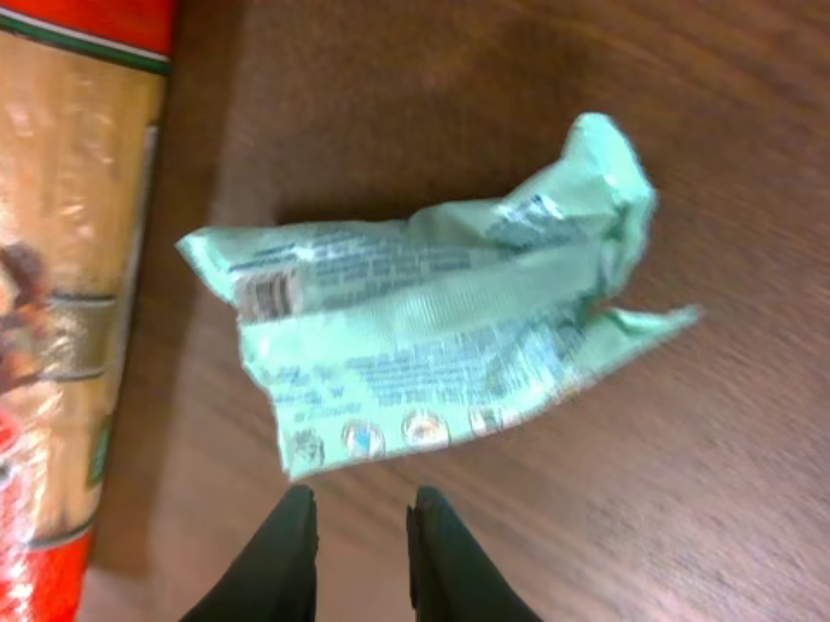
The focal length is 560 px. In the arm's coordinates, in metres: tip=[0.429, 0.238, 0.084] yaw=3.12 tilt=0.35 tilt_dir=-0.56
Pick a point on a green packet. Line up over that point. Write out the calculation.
Green packet: at (427, 325)
Spot straight below the gripper: (422, 394)
Error right in the picture ≈ 0.002 m
Error up in the picture ≈ 0.020 m
Picture right, in the arm's axes = (cos(yaw), sin(yaw)) = (cos(3.12), sin(3.12)) = (-1.000, 0.022)
Picture up, in the arm's axes = (-sin(yaw), cos(yaw)) = (-0.022, -1.000)
Move = error right × picture right + error up × picture up = 0.002 × (-1.000, 0.022) + 0.020 × (-0.022, -1.000) = (-0.002, -0.020) m
Target = tip + move = (0.429, 0.238) + (-0.002, -0.020) = (0.427, 0.218) m
Length of the move = √((-0.002)² + (-0.020)²) = 0.02010 m
Lined up to begin with (within 0.02 m)? 0.02010 ≥ 0.02, so no
